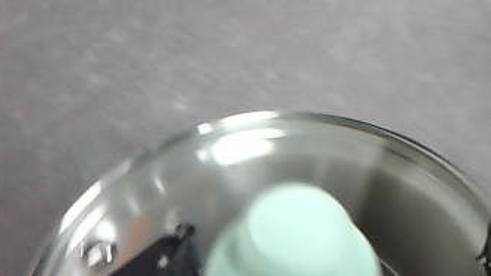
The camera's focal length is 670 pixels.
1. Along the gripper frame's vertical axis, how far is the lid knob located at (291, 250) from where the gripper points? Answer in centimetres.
3.0 cm down
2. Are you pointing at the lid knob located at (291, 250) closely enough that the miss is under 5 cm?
yes
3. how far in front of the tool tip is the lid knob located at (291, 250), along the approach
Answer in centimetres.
4.2 cm
